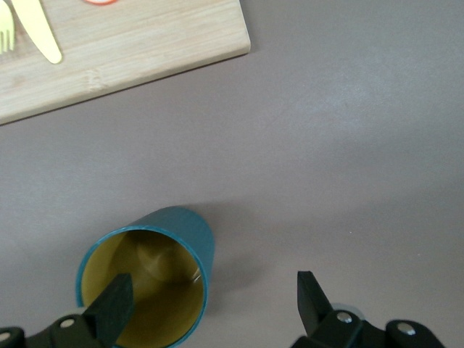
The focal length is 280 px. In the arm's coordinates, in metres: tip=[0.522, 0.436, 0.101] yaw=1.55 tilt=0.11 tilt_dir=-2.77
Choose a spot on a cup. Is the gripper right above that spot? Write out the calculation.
Cup: pixel (164, 249)
Spot straight below the gripper: (225, 236)
Offset right in the picture ≈ -0.058 m
Offset up in the picture ≈ -0.011 m
Picture right, in the arm's axes = (cos(yaw), sin(yaw)) = (cos(1.55), sin(1.55)) = (0.021, 1.000)
Picture up, in the arm's axes = (-sin(yaw), cos(yaw)) = (-1.000, 0.021)
Move = offset right · picture right + offset up · picture up = -0.058 · (0.021, 1.000) + (-0.011) · (-1.000, 0.021) = (0.010, -0.058) m
Goal = tip + move = (0.522, 0.436) + (0.010, -0.058) = (0.532, 0.378) m
Length of the move = √(0.010² + (-0.058)²) = 0.059 m
Lined up (within 0.02 m)? 0.059 ≥ 0.02, so no
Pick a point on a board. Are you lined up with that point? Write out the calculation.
Board: pixel (119, 45)
Spot straight below the gripper: (225, 236)
Offset right in the picture ≈ -0.087 m
Offset up in the picture ≈ 0.172 m
Picture right, in the arm's axes = (cos(yaw), sin(yaw)) = (cos(1.55), sin(1.55)) = (0.021, 1.000)
Picture up, in the arm's axes = (-sin(yaw), cos(yaw)) = (-1.000, 0.021)
Move = offset right · picture right + offset up · picture up = -0.087 · (0.021, 1.000) + 0.172 · (-1.000, 0.021) = (-0.174, -0.083) m
Goal = tip + move = (0.522, 0.436) + (-0.174, -0.083) = (0.348, 0.353) m
Length of the move = √((-0.174)² + (-0.083)²) = 0.193 m
Lined up (within 0.02 m)? 0.193 ≥ 0.02, so no
